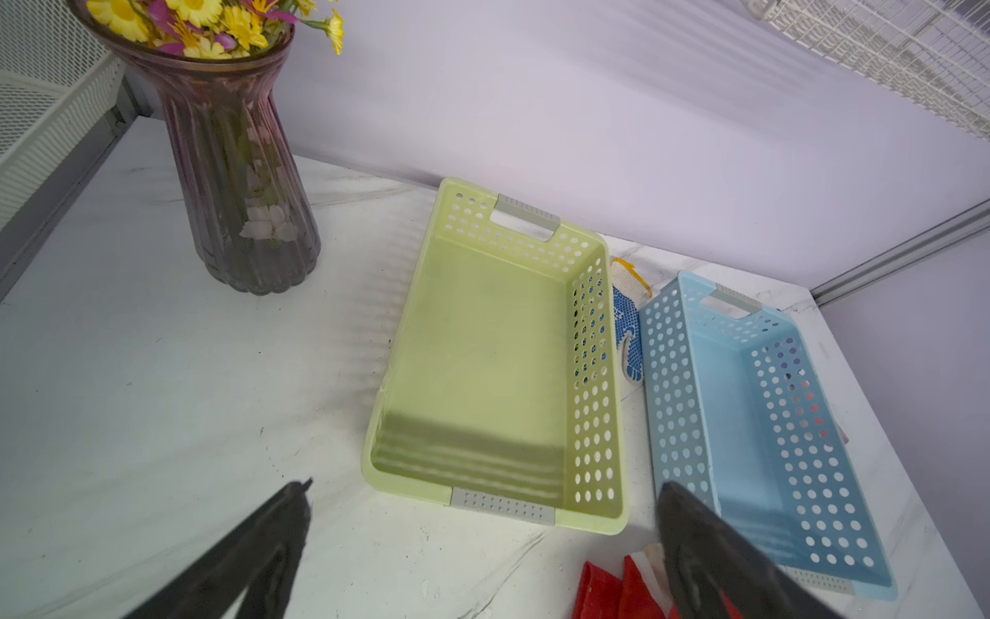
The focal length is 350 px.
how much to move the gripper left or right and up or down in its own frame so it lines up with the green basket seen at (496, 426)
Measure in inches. Shift 0.4 inches right and 6.9 inches down.
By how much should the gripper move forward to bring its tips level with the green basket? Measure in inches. Close to 7.9 inches.
